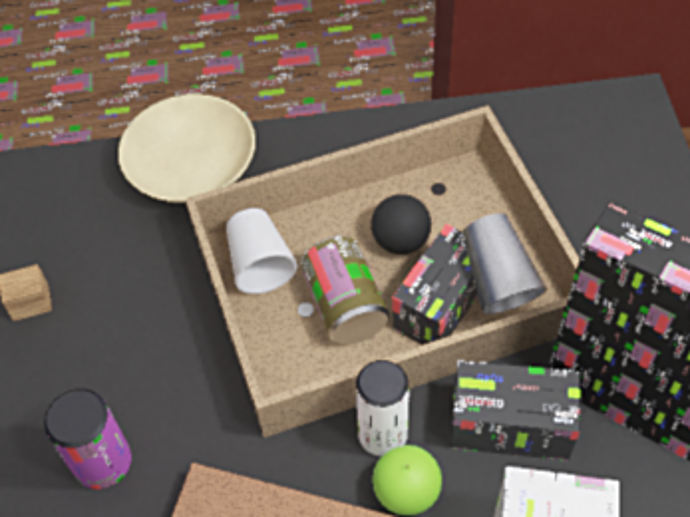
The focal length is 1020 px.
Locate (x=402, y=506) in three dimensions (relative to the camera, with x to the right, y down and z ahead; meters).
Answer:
(0.059, 0.253, 1.047)

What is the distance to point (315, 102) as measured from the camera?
258.9 centimetres

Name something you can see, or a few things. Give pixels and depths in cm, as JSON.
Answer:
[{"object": "box", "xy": [436, 291], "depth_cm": 115.1}, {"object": "bowl", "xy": [185, 148], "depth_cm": 137.6}]

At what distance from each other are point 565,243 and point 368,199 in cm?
26.7

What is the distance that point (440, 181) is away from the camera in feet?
4.361

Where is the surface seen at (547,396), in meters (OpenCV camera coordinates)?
(0.211, 0.144, 1.075)

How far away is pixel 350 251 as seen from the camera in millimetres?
1192

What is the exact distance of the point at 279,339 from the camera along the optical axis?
1.209 metres

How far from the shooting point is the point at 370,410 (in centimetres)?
103.1

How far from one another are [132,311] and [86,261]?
0.330 ft

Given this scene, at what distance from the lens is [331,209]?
1.311 metres

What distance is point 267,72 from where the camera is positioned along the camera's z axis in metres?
2.653

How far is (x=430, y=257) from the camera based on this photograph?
117.6cm
